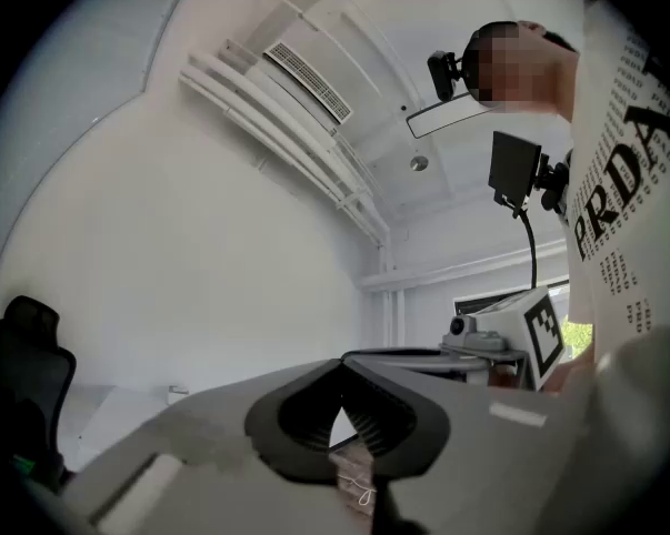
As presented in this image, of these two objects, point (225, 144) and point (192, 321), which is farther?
point (225, 144)

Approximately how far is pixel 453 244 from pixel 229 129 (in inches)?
120.43

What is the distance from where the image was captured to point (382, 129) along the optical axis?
164.9 centimetres

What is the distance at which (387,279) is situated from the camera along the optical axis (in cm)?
199.0

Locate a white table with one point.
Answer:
(100, 405)

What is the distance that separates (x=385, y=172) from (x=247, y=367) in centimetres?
276.5

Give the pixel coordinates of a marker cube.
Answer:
(546, 326)

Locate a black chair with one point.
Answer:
(23,390)

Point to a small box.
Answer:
[177, 392]

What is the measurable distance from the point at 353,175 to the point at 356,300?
1.60m

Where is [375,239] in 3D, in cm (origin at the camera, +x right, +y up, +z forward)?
(60.8, 43.3, 248.9)

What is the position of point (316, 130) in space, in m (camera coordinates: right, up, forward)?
(-0.183, 1.317, 1.346)

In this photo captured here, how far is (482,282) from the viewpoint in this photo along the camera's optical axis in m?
1.71

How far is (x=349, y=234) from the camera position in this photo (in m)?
2.50

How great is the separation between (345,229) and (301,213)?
798 millimetres

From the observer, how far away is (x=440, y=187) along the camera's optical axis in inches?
86.66

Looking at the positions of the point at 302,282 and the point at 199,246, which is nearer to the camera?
the point at 199,246

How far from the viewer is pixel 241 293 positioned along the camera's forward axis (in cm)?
117.7

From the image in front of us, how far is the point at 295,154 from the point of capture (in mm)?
1479

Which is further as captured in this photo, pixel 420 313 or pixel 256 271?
pixel 420 313

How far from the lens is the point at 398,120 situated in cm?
152.9
